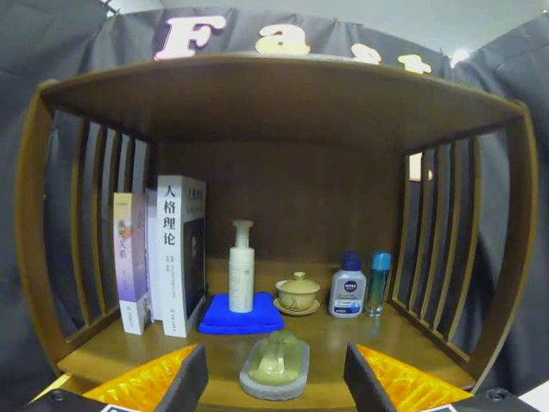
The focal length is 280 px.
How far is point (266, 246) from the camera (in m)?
0.562
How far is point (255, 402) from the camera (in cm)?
25.1
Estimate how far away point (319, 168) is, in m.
0.543
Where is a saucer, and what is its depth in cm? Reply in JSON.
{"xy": [296, 313], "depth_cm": 48.5}
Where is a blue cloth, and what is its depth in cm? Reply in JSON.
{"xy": [224, 322], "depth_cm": 41.2}
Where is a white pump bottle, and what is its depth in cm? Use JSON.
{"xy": [242, 255], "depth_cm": 46.1}
